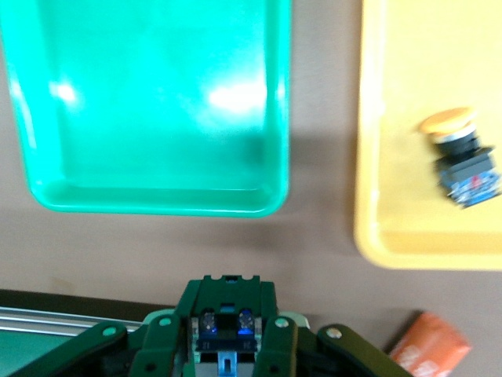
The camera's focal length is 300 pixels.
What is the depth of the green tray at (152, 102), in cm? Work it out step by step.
Real span ≈ 25.0 cm
Opposite edges: (14, 108), (288, 108)
Apparent span = 288 - 14 = 274 px
Distance = focal length · real span / apparent span = 300 · 25.0 / 274 = 27.4 cm
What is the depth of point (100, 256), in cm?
33.2
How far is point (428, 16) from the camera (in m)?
0.247
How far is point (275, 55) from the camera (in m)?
0.258
